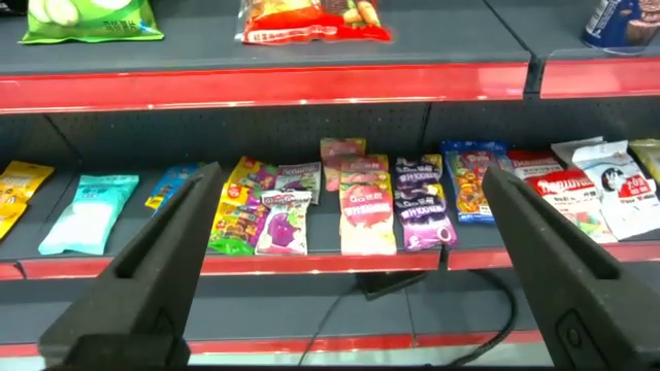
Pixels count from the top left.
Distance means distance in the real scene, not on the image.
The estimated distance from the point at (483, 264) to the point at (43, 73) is 78 cm.
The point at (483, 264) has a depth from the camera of 70 cm.
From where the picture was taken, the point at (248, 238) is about 71 cm away.
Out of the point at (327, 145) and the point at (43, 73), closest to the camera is the point at (43, 73).
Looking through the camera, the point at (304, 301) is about 102 cm away.
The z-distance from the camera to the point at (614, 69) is 37 cm.
